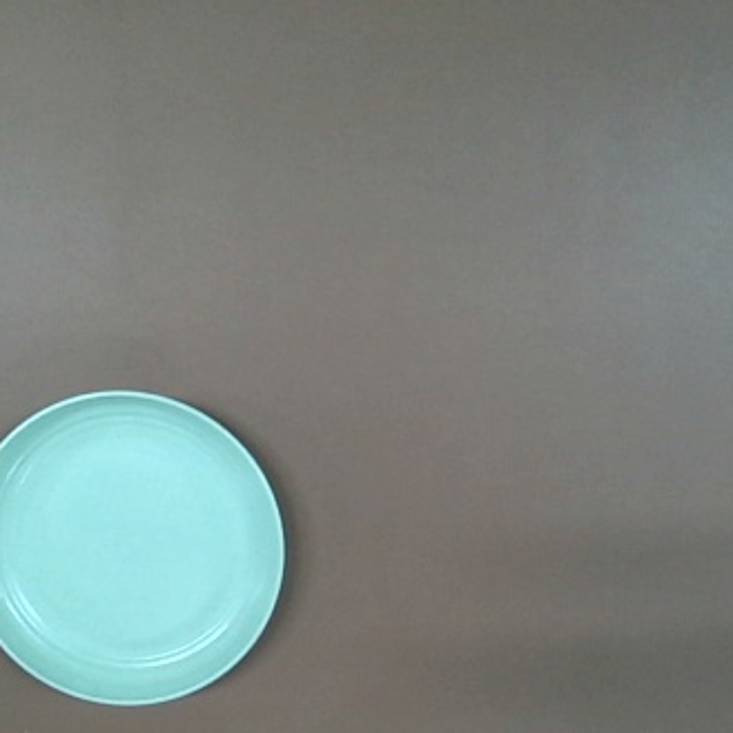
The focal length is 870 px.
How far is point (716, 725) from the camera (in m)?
0.57
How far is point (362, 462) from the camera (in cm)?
54.5
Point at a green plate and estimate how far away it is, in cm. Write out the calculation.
Pixel: (123, 546)
Opposite edges: (124, 391), (124, 705)
Size in pixels = 705 - 391 = 314 px
Real size ~ 20.0 cm
Depth = focal length * real size / size in pixels = 870 * 20.0 / 314 = 55.4 cm
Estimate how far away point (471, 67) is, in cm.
50.5
